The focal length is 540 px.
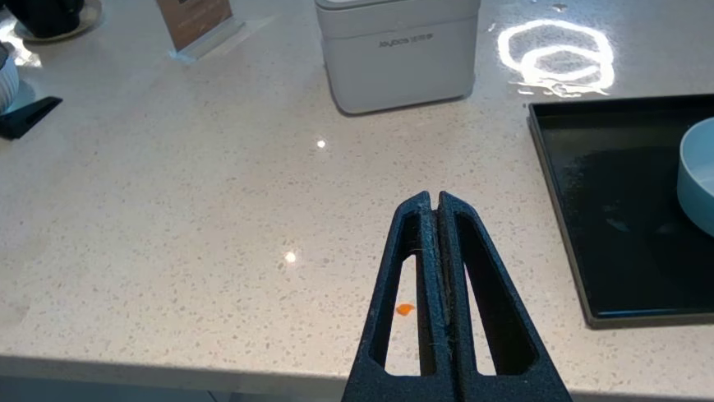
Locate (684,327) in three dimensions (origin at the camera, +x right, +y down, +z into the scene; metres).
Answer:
(0.226, 0.087, 0.347)

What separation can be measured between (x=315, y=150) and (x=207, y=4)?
27.2 centimetres

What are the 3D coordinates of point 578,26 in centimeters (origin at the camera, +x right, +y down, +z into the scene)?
(26.8, -21.0, 64.3)

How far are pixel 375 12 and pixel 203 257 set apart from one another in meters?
0.25

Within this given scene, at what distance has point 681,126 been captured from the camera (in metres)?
0.49

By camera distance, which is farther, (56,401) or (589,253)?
(56,401)

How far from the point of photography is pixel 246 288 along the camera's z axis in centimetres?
40.7

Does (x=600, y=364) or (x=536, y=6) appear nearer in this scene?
(x=600, y=364)

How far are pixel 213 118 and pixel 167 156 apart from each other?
6.5cm

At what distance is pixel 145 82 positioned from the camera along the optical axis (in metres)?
0.62

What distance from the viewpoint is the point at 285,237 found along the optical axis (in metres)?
0.44

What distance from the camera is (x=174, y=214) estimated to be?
470 millimetres

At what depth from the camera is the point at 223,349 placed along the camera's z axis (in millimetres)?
371

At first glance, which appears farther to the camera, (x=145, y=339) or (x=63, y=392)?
(x=63, y=392)

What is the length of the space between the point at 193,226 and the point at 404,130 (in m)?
0.22

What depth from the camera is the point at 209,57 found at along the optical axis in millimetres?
649

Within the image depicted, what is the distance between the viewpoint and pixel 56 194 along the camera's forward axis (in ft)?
1.65

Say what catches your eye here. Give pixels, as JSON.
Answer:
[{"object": "tiny orange crumb", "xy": [405, 309]}]
